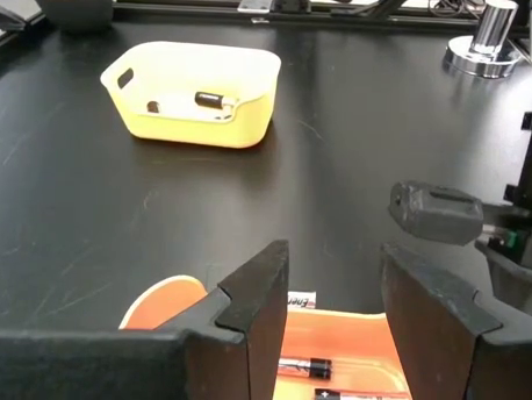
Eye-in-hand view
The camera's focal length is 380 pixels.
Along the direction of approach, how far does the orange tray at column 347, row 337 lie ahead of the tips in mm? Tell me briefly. Around 73 mm forward.
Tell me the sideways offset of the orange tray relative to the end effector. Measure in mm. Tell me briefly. Estimate: 16 mm right.
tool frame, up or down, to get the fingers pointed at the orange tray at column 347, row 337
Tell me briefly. It's down.
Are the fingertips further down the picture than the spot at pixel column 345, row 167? Yes.
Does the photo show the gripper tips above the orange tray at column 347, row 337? Yes.
